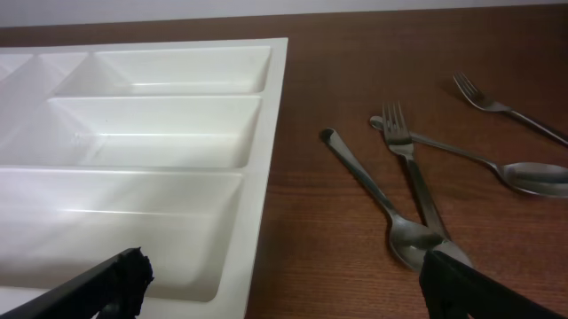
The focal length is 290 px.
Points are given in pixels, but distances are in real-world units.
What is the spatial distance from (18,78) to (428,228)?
0.49 meters

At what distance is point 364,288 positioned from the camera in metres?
0.20

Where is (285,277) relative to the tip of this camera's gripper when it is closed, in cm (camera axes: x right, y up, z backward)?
(0.3, -5.4, -12.0)

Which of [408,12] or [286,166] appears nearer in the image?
[286,166]

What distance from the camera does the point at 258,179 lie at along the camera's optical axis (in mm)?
216

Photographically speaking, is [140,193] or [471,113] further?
[471,113]

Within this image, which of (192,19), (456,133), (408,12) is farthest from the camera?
(192,19)

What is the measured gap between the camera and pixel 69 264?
0.23 m

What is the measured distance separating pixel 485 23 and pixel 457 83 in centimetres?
20.1

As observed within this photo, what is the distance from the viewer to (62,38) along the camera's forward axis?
54.2 centimetres

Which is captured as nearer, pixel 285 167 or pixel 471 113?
pixel 285 167

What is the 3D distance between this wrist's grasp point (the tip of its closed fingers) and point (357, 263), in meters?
0.14

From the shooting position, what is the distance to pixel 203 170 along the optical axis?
0.748ft

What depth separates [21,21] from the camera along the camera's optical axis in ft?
1.95

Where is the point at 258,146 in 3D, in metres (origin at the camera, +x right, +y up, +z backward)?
(-0.019, 0.010, -0.240)

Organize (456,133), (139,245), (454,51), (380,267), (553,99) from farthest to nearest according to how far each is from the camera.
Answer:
(454,51), (553,99), (456,133), (139,245), (380,267)

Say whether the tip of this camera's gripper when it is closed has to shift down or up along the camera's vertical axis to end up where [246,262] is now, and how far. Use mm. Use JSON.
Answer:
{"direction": "down", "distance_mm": 27}

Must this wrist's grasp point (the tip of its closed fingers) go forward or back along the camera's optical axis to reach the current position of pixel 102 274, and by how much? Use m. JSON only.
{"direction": "back", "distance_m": 0.021}

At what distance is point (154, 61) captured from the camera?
1.242 feet

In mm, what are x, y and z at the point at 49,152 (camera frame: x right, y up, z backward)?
(-245, 6, -301)

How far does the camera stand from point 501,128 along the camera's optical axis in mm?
304

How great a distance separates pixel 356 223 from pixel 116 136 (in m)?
0.28

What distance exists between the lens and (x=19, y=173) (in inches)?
9.87

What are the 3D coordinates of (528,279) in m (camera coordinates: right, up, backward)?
(0.175, -0.086, -0.202)

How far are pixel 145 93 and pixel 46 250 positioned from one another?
0.734 ft

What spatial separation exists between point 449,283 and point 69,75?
429mm

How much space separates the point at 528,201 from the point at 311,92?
0.24m
